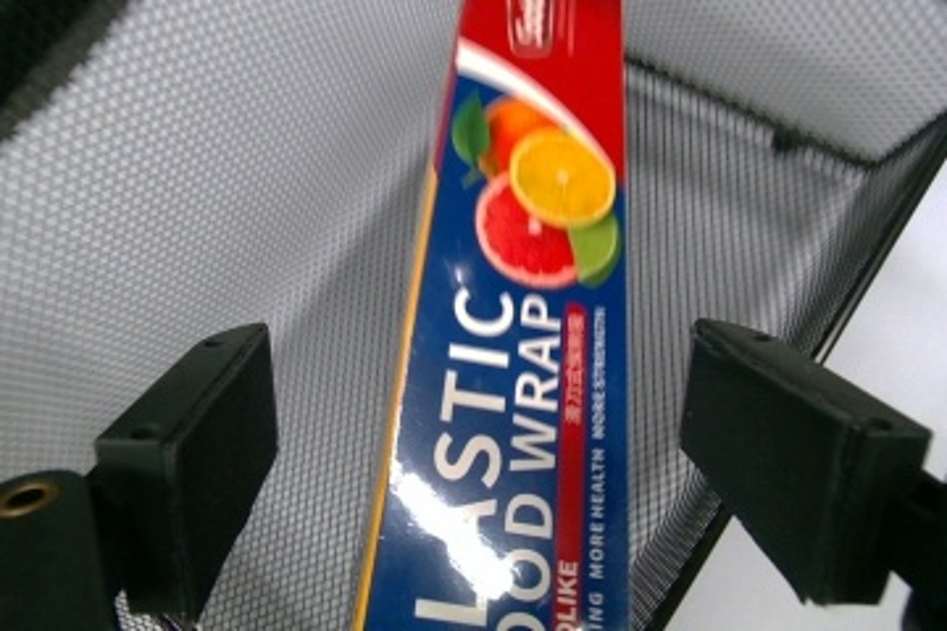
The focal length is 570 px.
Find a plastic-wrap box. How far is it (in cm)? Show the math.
Position in the image: (506, 395)
Endpoints: (406, 315), (627, 315)
Size in the image = 627 - 406 = 221 px
True size ≈ 5.4 cm
Depth = focal length · true size / size in the image = 570 · 5.4 / 221 = 13.9 cm
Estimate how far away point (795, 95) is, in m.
0.206
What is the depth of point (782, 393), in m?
0.076
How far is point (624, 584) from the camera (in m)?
0.116
